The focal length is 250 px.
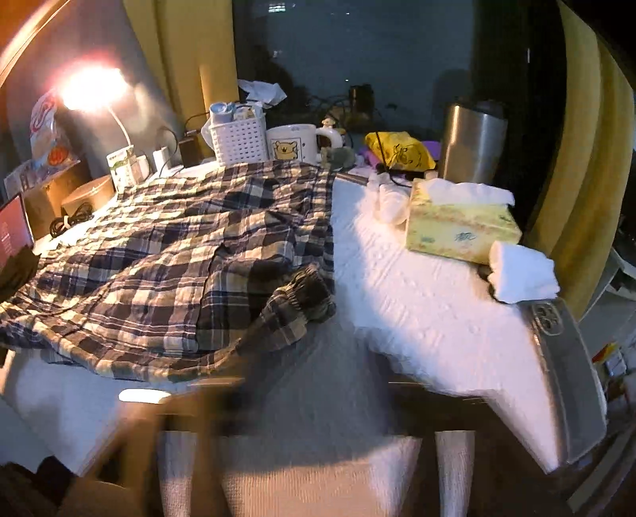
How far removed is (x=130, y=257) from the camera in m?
0.23

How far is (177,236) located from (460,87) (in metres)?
0.79

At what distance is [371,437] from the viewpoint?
0.12 m

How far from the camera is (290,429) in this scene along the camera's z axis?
124mm

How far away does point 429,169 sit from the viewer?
0.36 m

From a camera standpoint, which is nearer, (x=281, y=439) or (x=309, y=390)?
(x=281, y=439)

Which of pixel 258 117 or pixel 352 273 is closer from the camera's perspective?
pixel 352 273

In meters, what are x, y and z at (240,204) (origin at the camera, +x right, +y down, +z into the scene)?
(-0.100, -0.090, 0.306)

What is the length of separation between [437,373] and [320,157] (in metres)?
0.42

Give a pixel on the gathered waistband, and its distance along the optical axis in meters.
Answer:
[306, 294], 0.151 meters

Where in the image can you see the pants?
(171, 259)

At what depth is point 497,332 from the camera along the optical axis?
15.8 cm

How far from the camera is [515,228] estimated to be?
17.5cm

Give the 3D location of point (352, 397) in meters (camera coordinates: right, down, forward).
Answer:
(0.023, 0.078, 0.138)

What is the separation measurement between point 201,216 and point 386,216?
0.22 m

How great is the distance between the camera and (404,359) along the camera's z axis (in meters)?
0.15

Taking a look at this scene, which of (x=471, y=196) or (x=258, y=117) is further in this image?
(x=258, y=117)

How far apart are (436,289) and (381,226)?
109mm

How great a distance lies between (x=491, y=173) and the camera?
0.753ft
